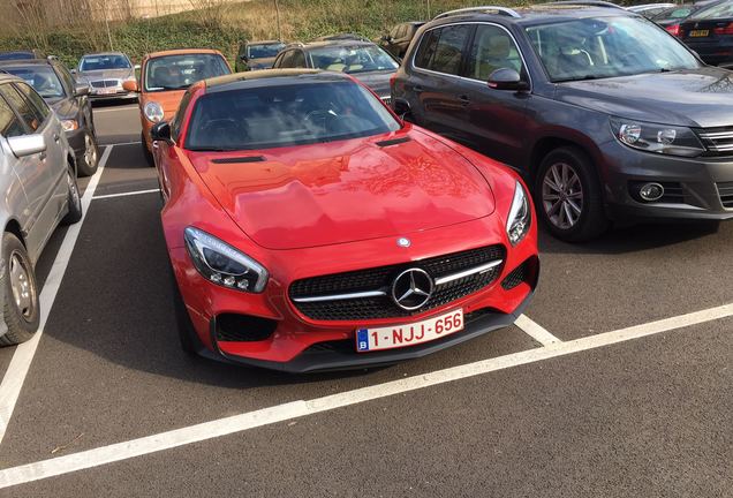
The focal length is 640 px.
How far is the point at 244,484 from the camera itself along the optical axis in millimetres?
2717

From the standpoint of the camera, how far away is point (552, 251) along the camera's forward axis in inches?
200

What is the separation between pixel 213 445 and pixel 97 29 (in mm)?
32695

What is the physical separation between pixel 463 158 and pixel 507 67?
2078 mm

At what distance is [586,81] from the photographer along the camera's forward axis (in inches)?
208

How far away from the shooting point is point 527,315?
4.07 meters

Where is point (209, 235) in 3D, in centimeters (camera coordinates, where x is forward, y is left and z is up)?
(324, 79, 7)

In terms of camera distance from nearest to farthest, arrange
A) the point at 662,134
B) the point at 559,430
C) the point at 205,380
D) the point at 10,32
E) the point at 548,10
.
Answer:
the point at 559,430, the point at 205,380, the point at 662,134, the point at 548,10, the point at 10,32

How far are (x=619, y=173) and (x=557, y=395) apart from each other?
84.1 inches

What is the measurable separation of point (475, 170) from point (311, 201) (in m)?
1.08

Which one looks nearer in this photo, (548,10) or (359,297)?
(359,297)

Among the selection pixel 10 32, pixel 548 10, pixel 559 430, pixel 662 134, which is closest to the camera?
pixel 559 430

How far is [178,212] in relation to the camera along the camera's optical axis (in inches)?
140

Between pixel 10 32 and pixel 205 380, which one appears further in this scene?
pixel 10 32

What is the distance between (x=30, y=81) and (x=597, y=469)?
1029 cm

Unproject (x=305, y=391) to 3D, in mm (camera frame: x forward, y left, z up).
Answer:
(3381, 318, -749)

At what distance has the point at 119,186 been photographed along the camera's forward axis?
28.0 ft

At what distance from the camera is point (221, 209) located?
3.48 metres

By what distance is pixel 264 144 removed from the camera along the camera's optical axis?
4461 mm

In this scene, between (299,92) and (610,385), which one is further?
(299,92)

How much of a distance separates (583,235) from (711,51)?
882cm

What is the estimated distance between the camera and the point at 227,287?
3123 millimetres

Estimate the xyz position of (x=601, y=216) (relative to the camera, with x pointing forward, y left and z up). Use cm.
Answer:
(494, -180, 25)
